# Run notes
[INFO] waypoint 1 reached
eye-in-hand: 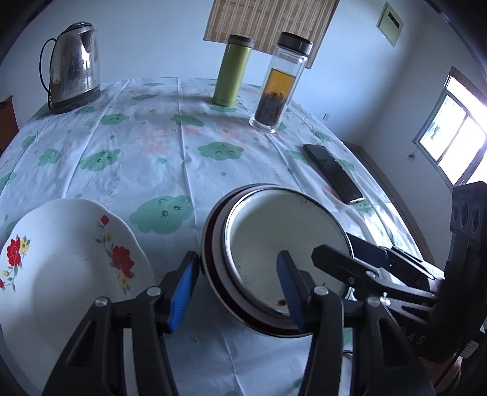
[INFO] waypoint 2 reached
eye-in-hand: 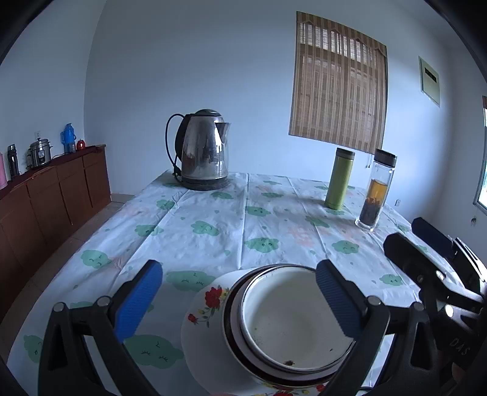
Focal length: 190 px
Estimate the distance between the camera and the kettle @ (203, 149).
21 inches
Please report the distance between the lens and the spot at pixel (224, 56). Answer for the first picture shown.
12 inches
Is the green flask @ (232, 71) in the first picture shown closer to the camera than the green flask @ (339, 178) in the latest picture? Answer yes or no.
Yes
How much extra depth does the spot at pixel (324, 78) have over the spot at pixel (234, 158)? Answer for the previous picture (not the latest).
52 inches
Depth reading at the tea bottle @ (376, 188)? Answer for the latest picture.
15 inches
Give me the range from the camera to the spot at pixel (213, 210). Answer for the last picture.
18 inches
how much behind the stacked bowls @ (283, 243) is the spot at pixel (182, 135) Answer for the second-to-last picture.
4 inches
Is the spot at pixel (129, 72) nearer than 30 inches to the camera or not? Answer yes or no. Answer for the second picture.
No
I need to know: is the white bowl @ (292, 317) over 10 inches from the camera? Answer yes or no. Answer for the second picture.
No
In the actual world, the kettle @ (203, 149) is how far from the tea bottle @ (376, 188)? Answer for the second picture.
20 inches
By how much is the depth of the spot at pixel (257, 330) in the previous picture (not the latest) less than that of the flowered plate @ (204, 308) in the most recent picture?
3 inches
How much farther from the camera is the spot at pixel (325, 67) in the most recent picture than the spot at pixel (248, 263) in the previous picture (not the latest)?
46 inches
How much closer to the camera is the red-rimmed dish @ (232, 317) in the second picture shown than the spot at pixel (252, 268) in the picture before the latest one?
1 inch
